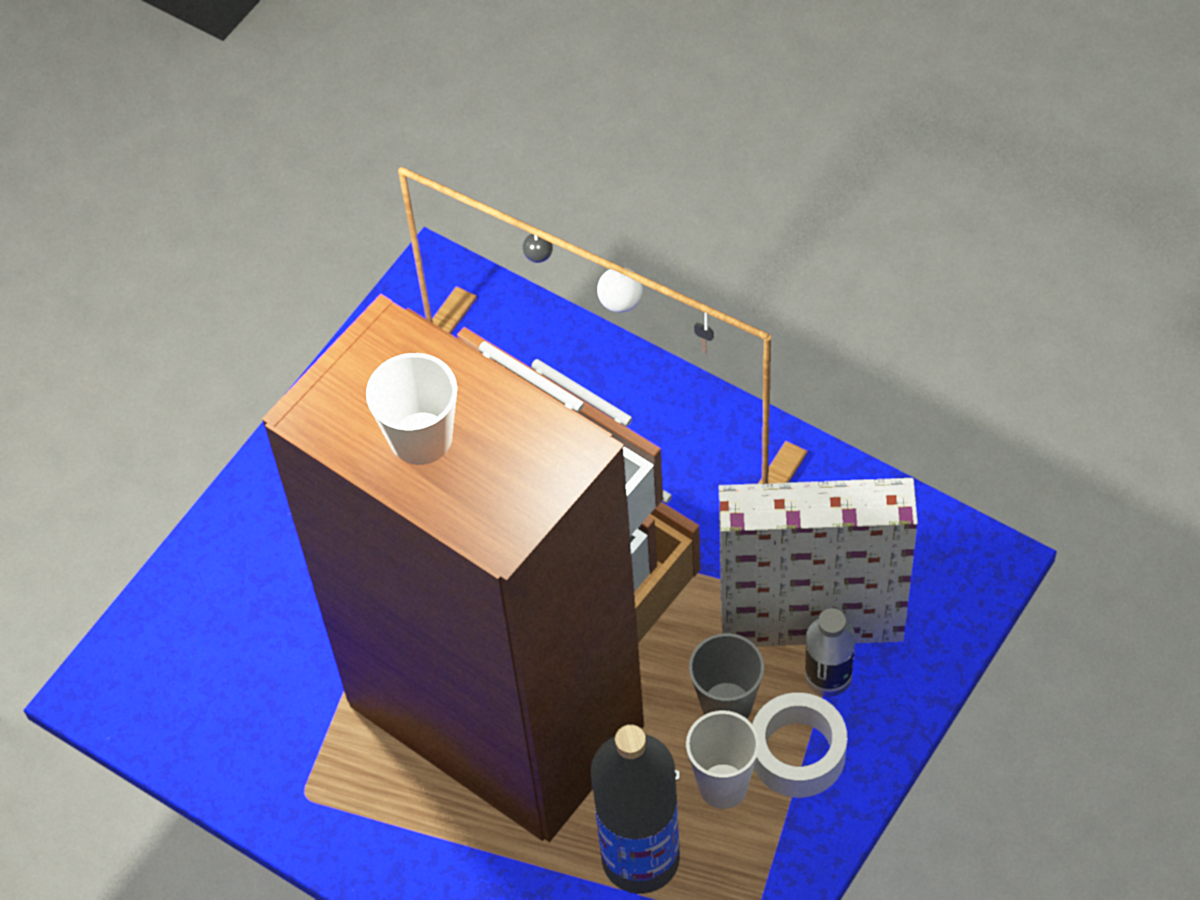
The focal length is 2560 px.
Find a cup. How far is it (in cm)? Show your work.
Pixel: (414, 406)
Endpoints: (411, 354), (411, 463)
Apparent size = 463 − 354 = 109 px
Real size ≈ 10.2 cm
Distance = focal length × real size / apparent size = 2560 × 10.2 / 109 = 239.6 cm
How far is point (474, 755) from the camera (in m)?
2.796
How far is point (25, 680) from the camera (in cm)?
389.3
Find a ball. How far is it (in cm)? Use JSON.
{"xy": [537, 249], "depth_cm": 289.0}
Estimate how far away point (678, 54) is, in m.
4.473
